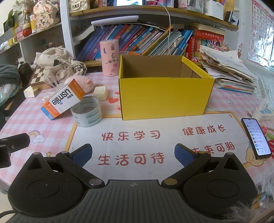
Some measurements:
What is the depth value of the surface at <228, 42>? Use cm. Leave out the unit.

52.7

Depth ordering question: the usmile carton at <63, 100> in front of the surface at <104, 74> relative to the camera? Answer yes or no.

yes

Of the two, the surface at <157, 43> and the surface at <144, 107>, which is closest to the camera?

surface at <144, 107>

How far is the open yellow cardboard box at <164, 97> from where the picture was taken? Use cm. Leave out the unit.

29.9

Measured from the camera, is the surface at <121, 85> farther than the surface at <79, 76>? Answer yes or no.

no

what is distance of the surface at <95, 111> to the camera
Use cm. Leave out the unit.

31.3

